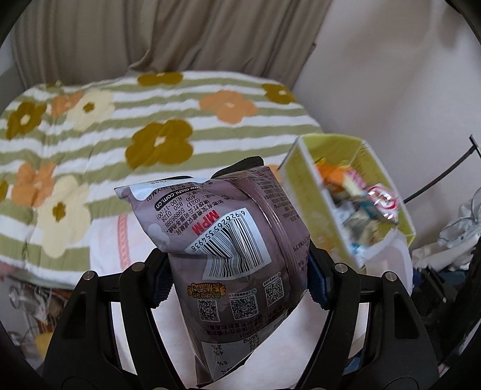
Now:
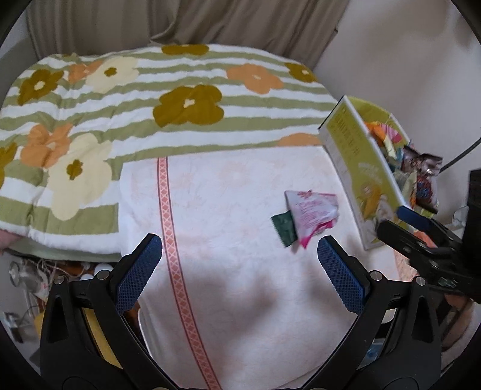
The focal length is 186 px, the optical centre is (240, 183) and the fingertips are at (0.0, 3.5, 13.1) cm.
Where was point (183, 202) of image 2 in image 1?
[140, 258]
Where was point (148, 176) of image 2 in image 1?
[111, 235]
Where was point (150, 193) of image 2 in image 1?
[113, 250]
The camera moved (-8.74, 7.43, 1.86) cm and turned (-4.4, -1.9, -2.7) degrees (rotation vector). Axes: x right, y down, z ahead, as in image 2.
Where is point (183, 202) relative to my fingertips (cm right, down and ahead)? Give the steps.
Match in image 1: (140, 258)
Lens distortion: too large to triangulate
Estimated depth ≈ 26.4 cm
Right of the camera ≈ -8.5 cm
Down from the camera ≈ 2.7 cm
From the fingertips = (right, down, depth) − fingertips = (-8.5, 2.7, 26.4) − (0.0, 3.5, 13.1) = (-8.5, -0.8, 13.3) cm
Between the fingers? no
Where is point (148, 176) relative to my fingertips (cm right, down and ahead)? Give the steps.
Match in image 1: (111, 235)
Lens distortion: too large to triangulate
Estimated depth ≈ 26.7 cm
Right of the camera ≈ -14.5 cm
Down from the camera ≈ -1.1 cm
From the fingertips = (right, down, depth) − fingertips = (-14.5, -1.1, 26.7) − (0.0, 3.5, 13.1) = (-14.5, -4.6, 13.6) cm
Between the fingers? no
